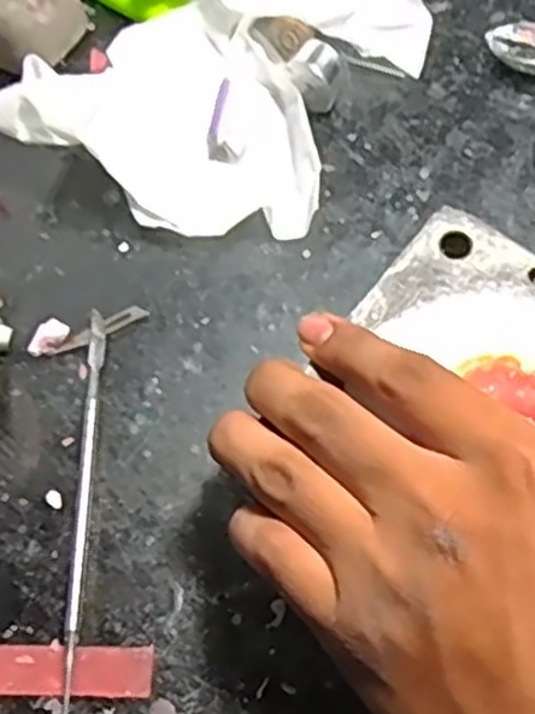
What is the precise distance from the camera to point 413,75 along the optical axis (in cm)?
38.9

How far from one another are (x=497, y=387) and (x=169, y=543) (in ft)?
0.415

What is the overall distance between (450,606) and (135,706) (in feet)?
0.403

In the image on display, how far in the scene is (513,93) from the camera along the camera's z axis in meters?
0.381

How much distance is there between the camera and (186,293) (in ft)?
1.127

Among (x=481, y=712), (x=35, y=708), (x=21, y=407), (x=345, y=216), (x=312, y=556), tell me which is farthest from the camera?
(x=345, y=216)

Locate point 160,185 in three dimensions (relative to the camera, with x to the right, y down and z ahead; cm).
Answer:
(-4.1, -6.5, 35.2)

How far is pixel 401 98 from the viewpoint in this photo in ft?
1.261

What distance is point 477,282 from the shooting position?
28.7 cm

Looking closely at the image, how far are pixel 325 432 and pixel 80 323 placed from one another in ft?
0.463

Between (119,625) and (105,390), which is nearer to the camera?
(119,625)

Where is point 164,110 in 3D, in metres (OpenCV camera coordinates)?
(-0.040, -0.096, 0.363)

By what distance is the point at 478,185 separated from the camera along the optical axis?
14.16 inches

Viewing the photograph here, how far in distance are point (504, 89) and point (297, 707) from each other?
0.277m

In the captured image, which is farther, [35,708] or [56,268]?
[56,268]

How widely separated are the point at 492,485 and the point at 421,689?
57 millimetres

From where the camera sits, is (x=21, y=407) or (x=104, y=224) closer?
(x=21, y=407)

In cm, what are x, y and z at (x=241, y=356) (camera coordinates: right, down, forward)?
(-0.9, 0.1, 32.9)

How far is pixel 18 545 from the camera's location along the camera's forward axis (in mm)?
297

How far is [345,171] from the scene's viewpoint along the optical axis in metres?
0.368

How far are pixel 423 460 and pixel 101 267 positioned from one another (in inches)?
7.07

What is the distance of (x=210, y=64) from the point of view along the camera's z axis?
385 mm

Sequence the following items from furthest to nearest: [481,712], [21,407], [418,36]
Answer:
[418,36] → [21,407] → [481,712]
